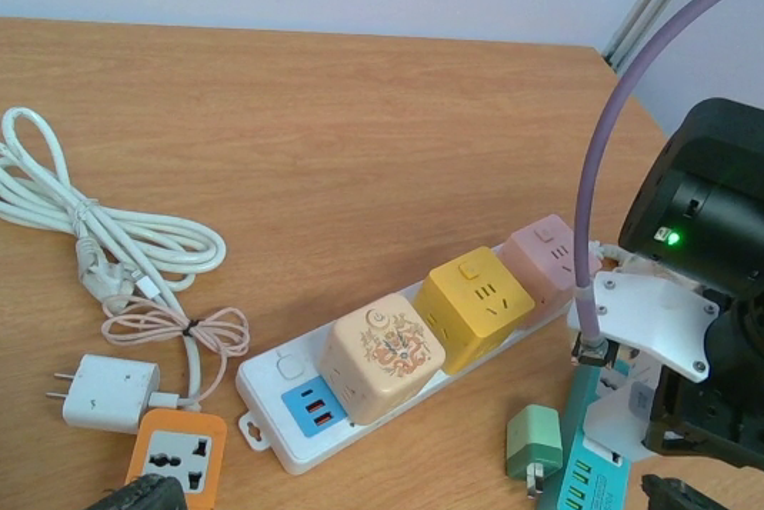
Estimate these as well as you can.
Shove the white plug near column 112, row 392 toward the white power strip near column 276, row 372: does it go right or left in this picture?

Right

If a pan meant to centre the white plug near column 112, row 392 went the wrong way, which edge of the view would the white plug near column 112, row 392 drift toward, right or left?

Left

